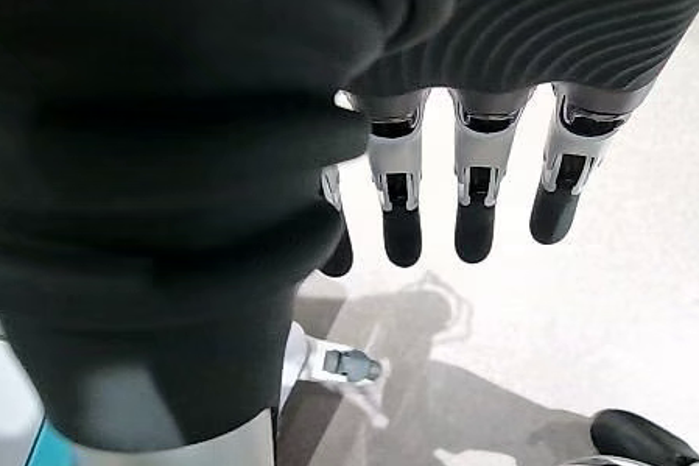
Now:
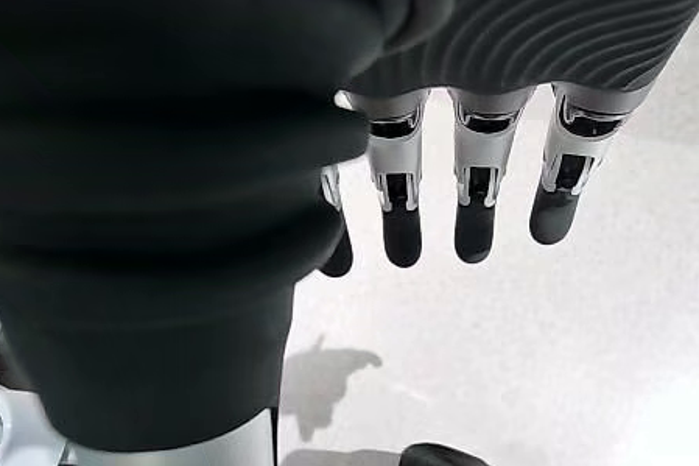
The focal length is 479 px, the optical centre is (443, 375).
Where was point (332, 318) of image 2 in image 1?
[532, 271]
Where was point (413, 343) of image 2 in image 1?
[616, 308]
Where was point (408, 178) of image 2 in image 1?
on the gripper
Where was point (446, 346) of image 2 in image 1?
[653, 316]
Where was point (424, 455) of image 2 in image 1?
[614, 426]
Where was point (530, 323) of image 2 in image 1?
out of view
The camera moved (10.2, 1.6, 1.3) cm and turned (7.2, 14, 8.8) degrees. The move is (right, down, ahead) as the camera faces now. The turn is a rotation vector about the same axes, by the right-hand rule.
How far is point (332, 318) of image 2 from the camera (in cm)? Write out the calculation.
In image 1: (532, 271)
Lens distortion: small
Without the rotation = (532, 271) rotated by (-7.2, -14, -8.8) degrees = (402, 330)
Shift in x = 402 - 332 = 70 px
Pixels from centre = 402 - 443 = -41 px
Depth = (focal length * move right - pixels from centre * move ahead) / shift = (479 * 10.2 - (-41) * 1.3) / 70 = (4885.8 - (-53.3)) / 70 = 4939.1 / 70 = 70.6 cm
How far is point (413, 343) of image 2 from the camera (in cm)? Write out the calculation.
In image 1: (616, 308)
Lens distortion: small
Without the rotation = (616, 308) rotated by (-7.2, -14, -8.8) degrees = (484, 355)
Shift in x = 484 - 413 = 71 px
Pixels from centre = 484 - 443 = 41 px
Depth = (focal length * move right - pixels from centre * move ahead) / shift = (479 * 10.2 - 41 * 1.3) / 71 = (4885.8 - 53.3) / 71 = 4832.5 / 71 = 68.1 cm
